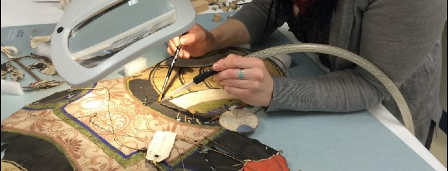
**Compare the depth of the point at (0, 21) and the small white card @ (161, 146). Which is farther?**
the point at (0, 21)

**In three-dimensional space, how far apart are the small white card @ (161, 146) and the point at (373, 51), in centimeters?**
42.2 cm

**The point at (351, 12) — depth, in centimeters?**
109.8 cm

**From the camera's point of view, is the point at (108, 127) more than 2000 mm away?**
nope

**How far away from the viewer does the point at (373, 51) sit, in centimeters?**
109.3 cm

